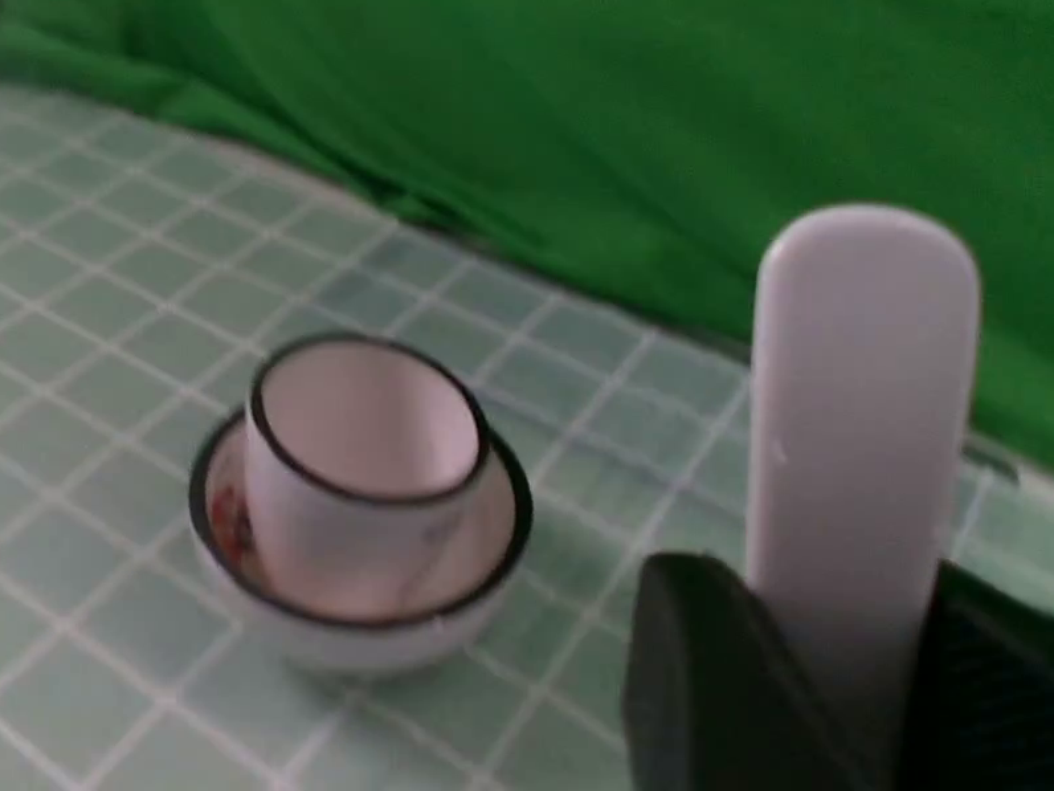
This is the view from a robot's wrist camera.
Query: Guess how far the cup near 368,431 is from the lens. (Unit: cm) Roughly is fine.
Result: That's 41 cm.
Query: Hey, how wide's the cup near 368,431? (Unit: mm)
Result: I'd estimate 74 mm.
